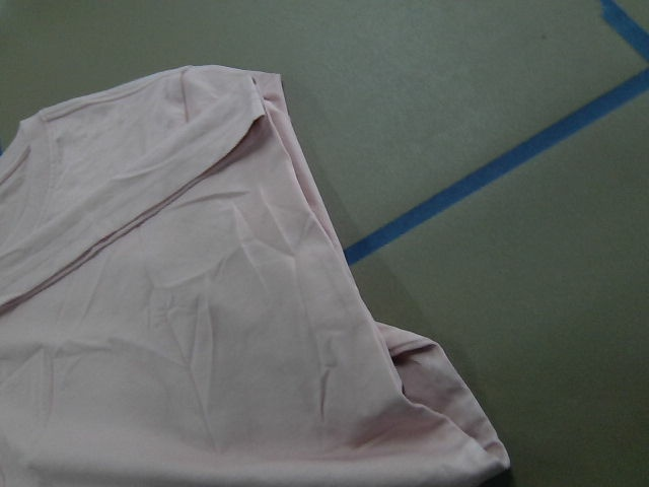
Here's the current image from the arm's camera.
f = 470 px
sensor-to-point (437, 419) distance (centimetres) = 22.2
depth to point (130, 256) (centimetres) = 30.3
depth order point (77, 356) vs point (538, 248) - farther = point (77, 356)
point (485, 314) depth value (centimetres) = 22.8
true distance point (397, 172) to point (130, 256) (centimetres) = 17.8
point (397, 172) z-depth (centimetres) = 26.2
true distance point (286, 364) to point (485, 314) (centimetres) = 10.5
point (286, 364) distance from viewpoint (centimetres) = 24.9
